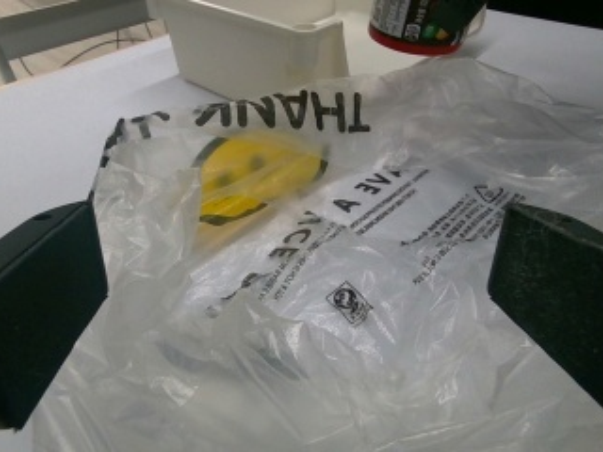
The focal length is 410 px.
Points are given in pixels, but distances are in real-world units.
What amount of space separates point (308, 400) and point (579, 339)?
7.0 centimetres

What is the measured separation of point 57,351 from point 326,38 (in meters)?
0.257

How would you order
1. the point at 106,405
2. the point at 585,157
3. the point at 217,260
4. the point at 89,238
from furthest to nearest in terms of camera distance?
the point at 585,157
the point at 217,260
the point at 106,405
the point at 89,238

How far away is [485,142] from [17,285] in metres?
0.279

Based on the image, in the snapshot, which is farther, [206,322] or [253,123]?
[253,123]

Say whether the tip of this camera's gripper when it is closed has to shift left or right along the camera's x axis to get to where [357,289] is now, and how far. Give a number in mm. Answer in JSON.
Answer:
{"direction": "right", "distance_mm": 26}

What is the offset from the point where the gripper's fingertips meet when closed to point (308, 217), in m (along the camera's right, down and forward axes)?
(0.003, -0.007, 0.134)

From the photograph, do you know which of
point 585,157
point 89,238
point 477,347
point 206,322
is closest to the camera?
point 89,238

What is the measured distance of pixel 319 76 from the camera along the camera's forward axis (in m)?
0.291

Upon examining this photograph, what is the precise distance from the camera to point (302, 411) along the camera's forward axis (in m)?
0.116

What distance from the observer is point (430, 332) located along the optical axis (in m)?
0.189

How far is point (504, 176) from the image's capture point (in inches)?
10.97

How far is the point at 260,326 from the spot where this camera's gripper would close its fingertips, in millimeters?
46

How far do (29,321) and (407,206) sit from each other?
0.227 meters

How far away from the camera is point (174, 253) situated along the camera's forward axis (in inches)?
5.86

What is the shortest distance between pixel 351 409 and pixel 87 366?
11.2 cm

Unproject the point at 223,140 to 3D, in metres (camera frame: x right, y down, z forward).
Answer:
(-0.044, -0.048, 0.228)

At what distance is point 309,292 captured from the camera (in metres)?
0.203

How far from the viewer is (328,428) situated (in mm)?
112

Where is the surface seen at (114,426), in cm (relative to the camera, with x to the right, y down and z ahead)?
(-7.1, 7.6, 14.8)

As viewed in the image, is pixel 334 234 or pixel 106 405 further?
pixel 334 234

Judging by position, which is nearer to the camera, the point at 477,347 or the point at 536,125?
the point at 477,347

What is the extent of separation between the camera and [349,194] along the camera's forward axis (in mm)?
265

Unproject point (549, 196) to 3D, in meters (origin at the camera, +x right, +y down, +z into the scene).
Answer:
(0.151, -0.018, 0.262)

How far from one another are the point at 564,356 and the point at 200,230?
17.7cm

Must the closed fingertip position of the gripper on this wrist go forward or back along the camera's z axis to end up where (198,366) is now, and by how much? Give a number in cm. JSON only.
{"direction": "forward", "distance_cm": 5.3}

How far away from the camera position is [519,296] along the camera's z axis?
93mm
